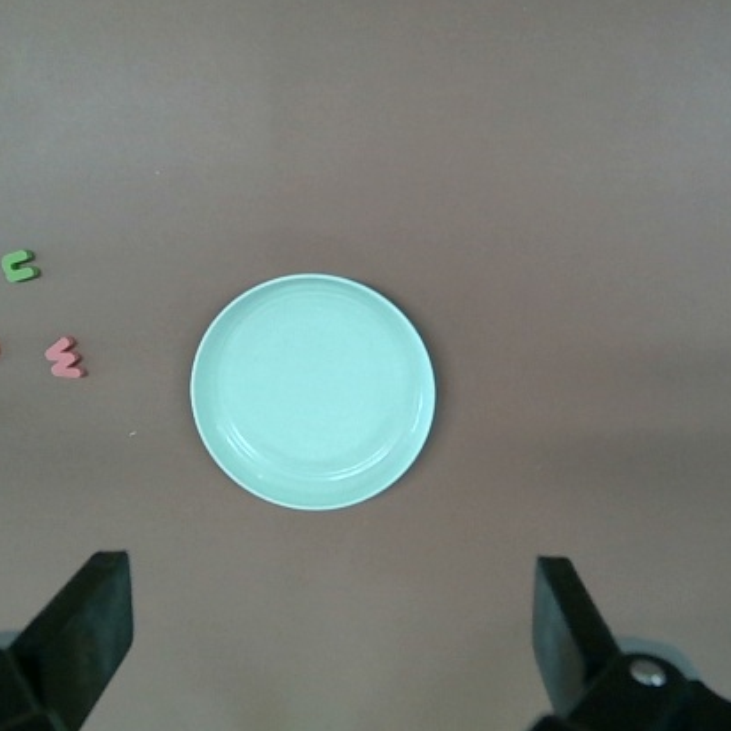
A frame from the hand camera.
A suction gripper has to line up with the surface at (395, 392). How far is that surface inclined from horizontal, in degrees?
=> about 13°
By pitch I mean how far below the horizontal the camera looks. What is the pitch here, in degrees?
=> about 76°
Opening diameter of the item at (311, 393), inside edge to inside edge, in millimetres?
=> about 188 mm
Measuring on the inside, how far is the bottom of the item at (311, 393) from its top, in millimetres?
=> about 18 mm
